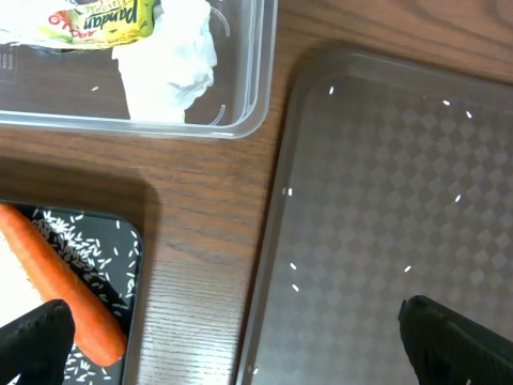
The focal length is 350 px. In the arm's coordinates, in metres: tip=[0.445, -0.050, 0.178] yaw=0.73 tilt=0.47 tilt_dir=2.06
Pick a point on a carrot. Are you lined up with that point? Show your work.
Carrot: pixel (98, 338)
Where the gripper would land: (209, 234)
Gap right in the picture ≈ -0.079 m
Gap up in the picture ≈ -0.070 m
Picture right, in the arm's axes = (cos(yaw), sin(yaw)) = (cos(0.73), sin(0.73)) = (0.745, 0.667)
Picture up, in the arm's axes = (-sin(yaw), cos(yaw)) = (-0.667, 0.745)
Move = gap right × picture right + gap up × picture up = -0.079 × (0.745, 0.667) + (-0.070) × (-0.667, 0.745) = (-0.012, -0.105) m
Target = tip + move = (0.445, -0.050) + (-0.012, -0.105) = (0.433, -0.155) m
Length of the move = √((-0.012)² + (-0.105)²) = 0.106 m
Lined up (within 0.02 m)? 0.106 ≥ 0.02, so no
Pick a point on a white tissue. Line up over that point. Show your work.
White tissue: pixel (167, 62)
Where the gripper would land: (209, 234)
Gap right in the picture ≈ -0.032 m
Gap up in the picture ≈ 0.126 m
Picture right, in the arm's axes = (cos(yaw), sin(yaw)) = (cos(0.73), sin(0.73)) = (0.745, 0.667)
Picture up, in the arm's axes = (-sin(yaw), cos(yaw)) = (-0.667, 0.745)
Move = gap right × picture right + gap up × picture up = -0.032 × (0.745, 0.667) + 0.126 × (-0.667, 0.745) = (-0.108, 0.073) m
Target = tip + move = (0.445, -0.050) + (-0.108, 0.073) = (0.337, 0.023) m
Length of the move = √((-0.108)² + 0.073²) = 0.130 m
Lined up already (within 0.02 m)? 0.130 ≥ 0.02, so no
